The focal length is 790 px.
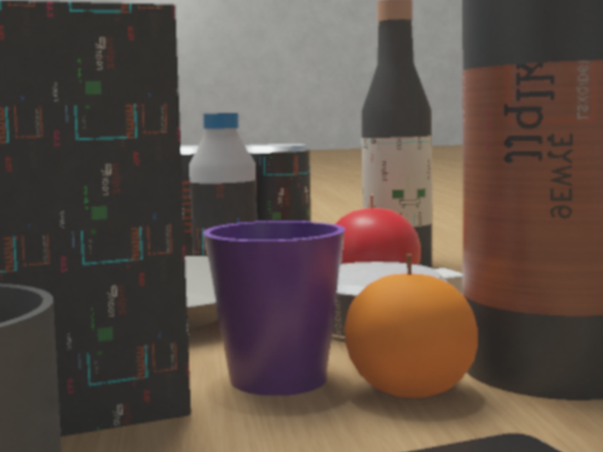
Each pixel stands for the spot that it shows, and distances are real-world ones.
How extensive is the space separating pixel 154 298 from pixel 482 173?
0.168 metres

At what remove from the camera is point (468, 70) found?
0.392 metres

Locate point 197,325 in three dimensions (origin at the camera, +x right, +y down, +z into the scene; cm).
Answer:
(-6.8, 6.5, 50.9)

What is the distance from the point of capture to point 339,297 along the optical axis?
46.7cm

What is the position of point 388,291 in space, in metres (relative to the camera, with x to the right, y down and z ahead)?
(0.040, 0.030, 0.368)

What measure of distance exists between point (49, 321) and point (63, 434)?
0.122m

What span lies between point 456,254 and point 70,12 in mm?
522

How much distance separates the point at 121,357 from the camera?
1.125 ft

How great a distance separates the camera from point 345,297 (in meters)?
0.465

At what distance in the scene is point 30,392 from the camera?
0.222m

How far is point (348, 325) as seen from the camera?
37.7 centimetres

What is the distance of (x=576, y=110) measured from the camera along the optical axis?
1.177ft

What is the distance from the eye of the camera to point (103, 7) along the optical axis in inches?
12.68
